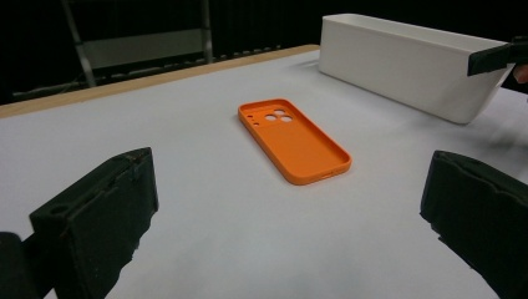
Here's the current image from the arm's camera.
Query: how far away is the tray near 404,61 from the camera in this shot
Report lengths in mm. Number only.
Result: 383
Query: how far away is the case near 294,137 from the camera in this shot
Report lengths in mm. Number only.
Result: 319
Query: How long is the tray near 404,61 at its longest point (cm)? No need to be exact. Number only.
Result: 26
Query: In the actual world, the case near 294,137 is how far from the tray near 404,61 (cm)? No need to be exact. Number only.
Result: 21
